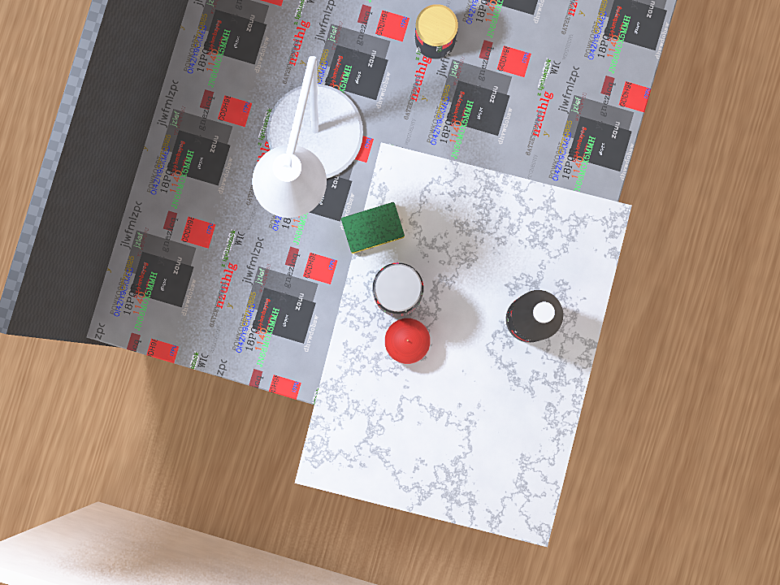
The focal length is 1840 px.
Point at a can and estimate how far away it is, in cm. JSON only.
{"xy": [435, 31], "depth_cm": 286.0}
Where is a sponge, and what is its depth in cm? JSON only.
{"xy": [373, 227], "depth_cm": 293.6}
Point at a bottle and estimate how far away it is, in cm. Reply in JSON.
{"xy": [535, 316], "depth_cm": 265.9}
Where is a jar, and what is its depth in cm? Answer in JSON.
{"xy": [397, 289], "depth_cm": 281.4}
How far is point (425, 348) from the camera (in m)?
2.90
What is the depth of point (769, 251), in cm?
380.6
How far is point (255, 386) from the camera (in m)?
2.96
